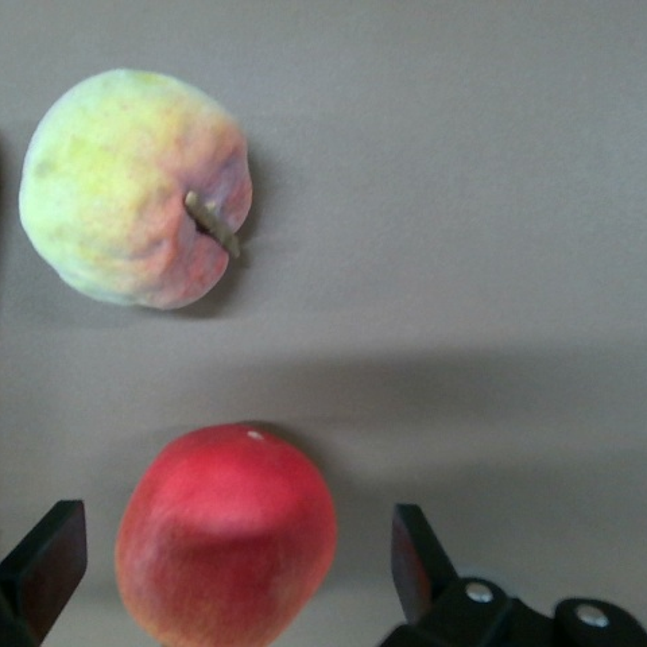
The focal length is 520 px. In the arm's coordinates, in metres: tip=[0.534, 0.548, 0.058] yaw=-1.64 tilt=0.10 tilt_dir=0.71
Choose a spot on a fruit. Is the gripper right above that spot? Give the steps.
Fruit: pixel (225, 539)
Spot straight below the gripper: (244, 515)
Error right in the image: about -0.005 m
Error up in the image: about -0.005 m
Image right, in the arm's axes = (cos(yaw), sin(yaw)) = (cos(-1.64), sin(-1.64)) = (-0.069, -0.998)
Image up, in the arm's axes = (-sin(yaw), cos(yaw)) = (0.998, -0.069)
Move = error right * image right + error up * image up = -0.005 * (-0.069, -0.998) + (-0.005) * (0.998, -0.069) = (-0.005, 0.005) m
Goal = tip + move = (0.534, 0.548) + (-0.005, 0.005) = (0.529, 0.553) m
Length of the move = sqrt((-0.005)^2 + 0.005^2) = 0.007 m
Lined up (within 0.02 m)? 0.007 < 0.02, so yes
